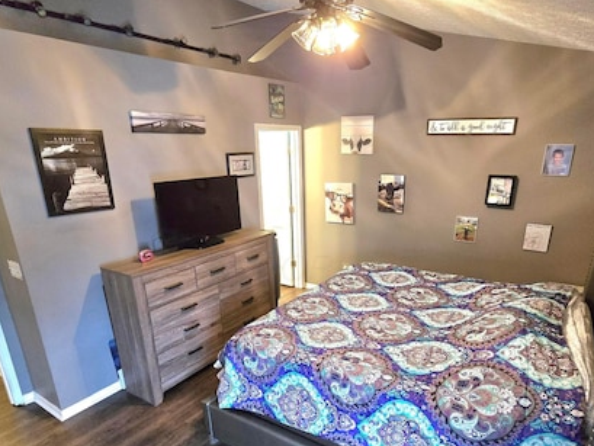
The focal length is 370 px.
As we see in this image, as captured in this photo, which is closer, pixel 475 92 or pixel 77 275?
pixel 77 275

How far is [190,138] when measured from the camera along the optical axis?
3518 millimetres

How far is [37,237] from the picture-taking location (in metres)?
2.58

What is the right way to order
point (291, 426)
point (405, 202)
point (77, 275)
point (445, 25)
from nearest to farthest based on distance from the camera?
point (291, 426)
point (77, 275)
point (445, 25)
point (405, 202)

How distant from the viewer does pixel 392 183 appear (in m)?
4.15

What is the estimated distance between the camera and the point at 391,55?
13.0 feet

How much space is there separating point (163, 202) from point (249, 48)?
2.08 meters

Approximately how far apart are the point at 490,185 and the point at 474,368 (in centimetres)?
241

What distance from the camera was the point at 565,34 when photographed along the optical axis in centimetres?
277

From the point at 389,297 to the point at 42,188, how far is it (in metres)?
2.49

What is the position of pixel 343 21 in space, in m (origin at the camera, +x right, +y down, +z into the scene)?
(0.28, -1.14, 2.30)

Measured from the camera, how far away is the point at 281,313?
2.51m

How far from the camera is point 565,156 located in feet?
10.7

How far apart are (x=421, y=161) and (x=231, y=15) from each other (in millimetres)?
2411

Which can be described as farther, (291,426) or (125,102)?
(125,102)

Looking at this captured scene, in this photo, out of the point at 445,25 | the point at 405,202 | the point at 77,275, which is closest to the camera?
the point at 77,275

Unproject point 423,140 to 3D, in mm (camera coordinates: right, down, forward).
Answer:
(1336, -830, 3929)

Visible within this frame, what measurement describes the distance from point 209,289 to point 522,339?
2353 millimetres

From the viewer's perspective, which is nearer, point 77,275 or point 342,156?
point 77,275

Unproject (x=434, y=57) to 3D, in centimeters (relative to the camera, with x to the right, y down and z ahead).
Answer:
(136, -157, 374)

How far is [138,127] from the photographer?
3.12 metres

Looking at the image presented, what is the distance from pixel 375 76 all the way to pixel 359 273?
217 cm

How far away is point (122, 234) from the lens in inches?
120
